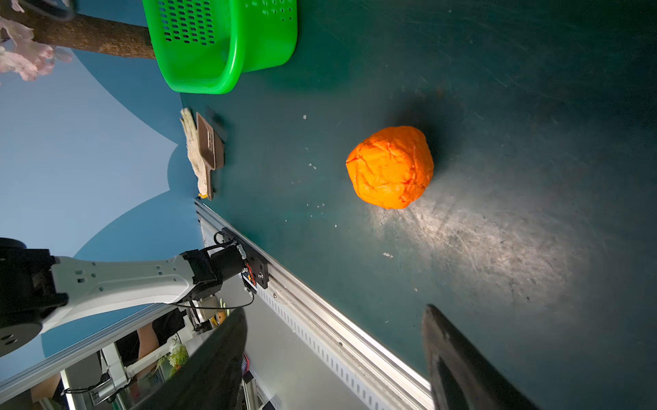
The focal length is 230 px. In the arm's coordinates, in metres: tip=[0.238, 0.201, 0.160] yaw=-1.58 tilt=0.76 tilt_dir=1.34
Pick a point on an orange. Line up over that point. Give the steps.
Orange: pixel (388, 163)
Where the gripper would land: (450, 213)
Gap right in the image ≈ -0.031 m
Gap up in the image ≈ 0.047 m
Image right, in the arm's axes = (cos(yaw), sin(yaw)) = (cos(-1.58), sin(-1.58)) = (-0.009, -1.000)
Image up, in the arm's axes = (-sin(yaw), cos(yaw)) = (1.000, -0.009)
Move = gap right × image right + gap up × image up = -0.031 × (-0.009, -1.000) + 0.047 × (1.000, -0.009) = (0.047, 0.031) m
New position = tip + move = (0.238, 0.201) + (0.047, 0.031) = (0.285, 0.232) m
Distance to move = √(0.047² + 0.031²) = 0.056 m
Lined up already (within 0.02 m)? 0.056 ≥ 0.02, so no
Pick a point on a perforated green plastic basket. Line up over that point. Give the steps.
Perforated green plastic basket: pixel (215, 40)
Where the gripper would land: (450, 213)
Gap right in the image ≈ -0.376 m
Gap up in the image ≈ 0.182 m
Image right, in the arm's axes = (cos(yaw), sin(yaw)) = (cos(-1.58), sin(-1.58)) = (-0.009, -1.000)
Image up, in the arm's axes = (-sin(yaw), cos(yaw)) = (1.000, -0.009)
Move = gap right × image right + gap up × image up = -0.376 × (-0.009, -1.000) + 0.182 × (1.000, -0.009) = (0.185, 0.374) m
New position = tip + move = (0.238, 0.201) + (0.185, 0.374) = (0.423, 0.575) m
Distance to move = √(0.185² + 0.374²) = 0.417 m
Lined up already (within 0.02 m)? 0.417 ≥ 0.02, so no
